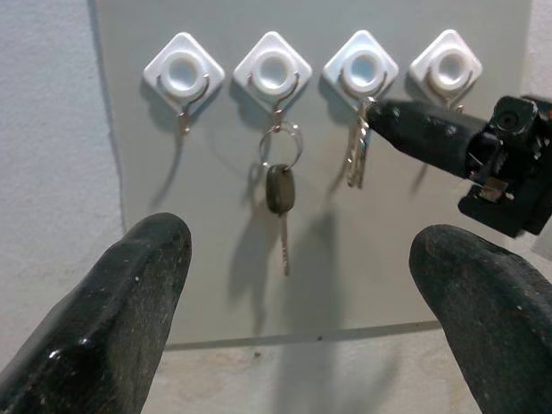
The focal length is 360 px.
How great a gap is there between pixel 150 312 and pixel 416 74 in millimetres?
250

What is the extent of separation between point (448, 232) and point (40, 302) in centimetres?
29.4

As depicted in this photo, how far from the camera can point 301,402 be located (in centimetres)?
31.8

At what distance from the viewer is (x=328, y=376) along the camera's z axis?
315 mm

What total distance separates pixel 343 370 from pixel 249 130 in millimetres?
220

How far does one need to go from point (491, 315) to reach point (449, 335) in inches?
0.71

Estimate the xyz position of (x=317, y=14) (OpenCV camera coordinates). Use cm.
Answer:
(2.9, -13.0, 24.3)

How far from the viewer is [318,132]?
260mm

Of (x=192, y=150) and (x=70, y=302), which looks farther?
(x=192, y=150)

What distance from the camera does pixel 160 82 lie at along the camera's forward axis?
24.0cm

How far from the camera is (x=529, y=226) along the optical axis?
0.541ft

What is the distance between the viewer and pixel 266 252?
279mm

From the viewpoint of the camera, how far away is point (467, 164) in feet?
0.576

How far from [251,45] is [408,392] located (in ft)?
1.057

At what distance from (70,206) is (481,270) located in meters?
0.266

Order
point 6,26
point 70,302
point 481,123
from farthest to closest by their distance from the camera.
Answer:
point 6,26 > point 481,123 > point 70,302

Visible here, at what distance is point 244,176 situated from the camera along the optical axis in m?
0.263

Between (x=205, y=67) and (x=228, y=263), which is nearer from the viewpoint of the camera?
(x=205, y=67)

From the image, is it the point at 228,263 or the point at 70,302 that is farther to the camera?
the point at 228,263

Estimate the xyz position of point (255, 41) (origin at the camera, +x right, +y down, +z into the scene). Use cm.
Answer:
(-1.4, -11.1, 24.2)

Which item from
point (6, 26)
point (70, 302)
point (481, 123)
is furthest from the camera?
point (6, 26)

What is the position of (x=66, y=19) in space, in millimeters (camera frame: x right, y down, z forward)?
(-136, -122, 233)

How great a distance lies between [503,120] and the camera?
6.14 inches
